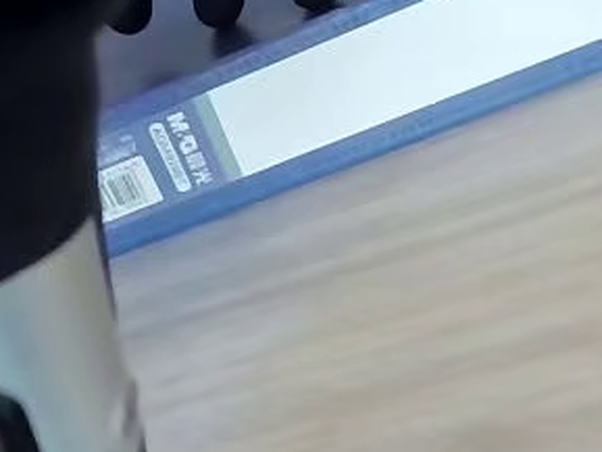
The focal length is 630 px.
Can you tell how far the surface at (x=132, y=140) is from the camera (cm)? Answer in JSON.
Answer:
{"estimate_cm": 14.7}
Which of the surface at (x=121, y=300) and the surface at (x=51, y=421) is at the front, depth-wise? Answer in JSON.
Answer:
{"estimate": "surface at (x=51, y=421)"}
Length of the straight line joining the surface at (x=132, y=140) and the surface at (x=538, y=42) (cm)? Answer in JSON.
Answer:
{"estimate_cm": 10.0}
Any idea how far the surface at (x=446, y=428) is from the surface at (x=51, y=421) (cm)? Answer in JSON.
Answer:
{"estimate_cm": 6.7}
